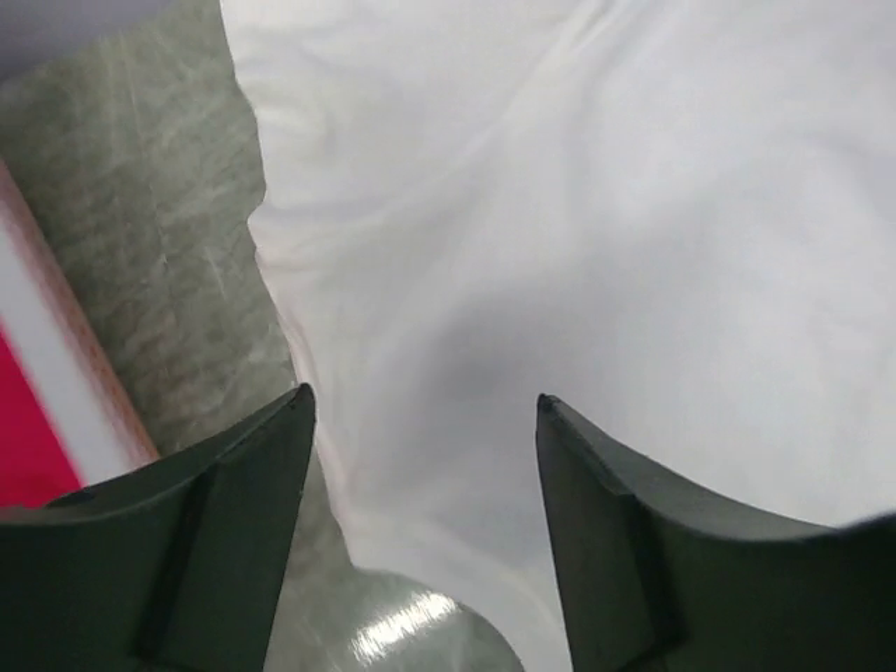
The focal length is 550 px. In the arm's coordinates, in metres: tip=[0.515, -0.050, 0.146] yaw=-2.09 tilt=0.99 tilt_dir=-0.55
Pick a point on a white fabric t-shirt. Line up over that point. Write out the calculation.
White fabric t-shirt: pixel (620, 209)
Where the gripper would land: (426, 401)
Gap right in the image ~ 0.100 m
Gap up in the image ~ 0.101 m
Image right, in the arm's axes = (cos(yaw), sin(yaw)) = (cos(-2.09), sin(-2.09)) = (-0.496, -0.868)
Image up, in the arm's axes = (-sin(yaw), cos(yaw)) = (0.868, -0.496)
Move = gap right * image right + gap up * image up = 0.100 * (-0.496, -0.868) + 0.101 * (0.868, -0.496) = (0.038, -0.137) m
New position = tip + move = (0.515, -0.050) + (0.038, -0.137) = (0.553, -0.187) m
Distance to move = sqrt(0.038**2 + (-0.137)**2) = 0.142 m
Lined up to begin with (within 0.02 m)? 0.142 >= 0.02, so no
